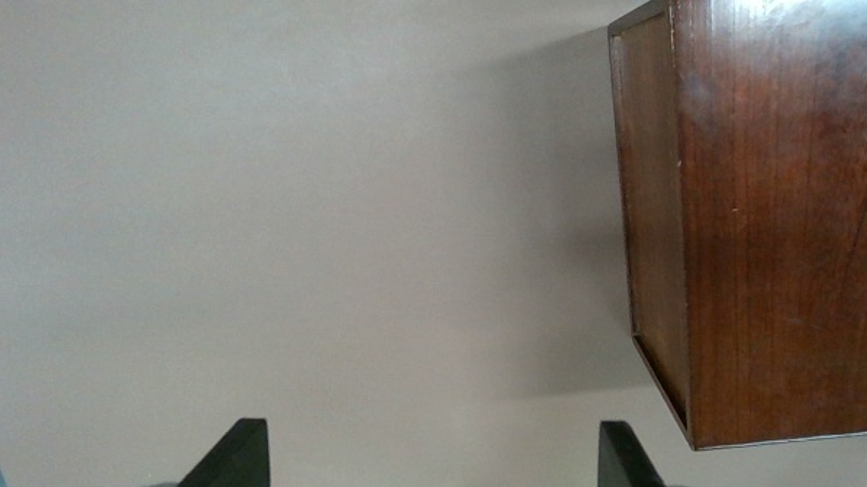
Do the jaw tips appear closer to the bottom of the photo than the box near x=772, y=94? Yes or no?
Yes.
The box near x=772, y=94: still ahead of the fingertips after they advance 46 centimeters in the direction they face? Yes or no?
No.
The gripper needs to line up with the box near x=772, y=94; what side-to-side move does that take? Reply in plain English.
The lateral move that lines the hand up with the box near x=772, y=94 is 21.3 centimeters to the right.
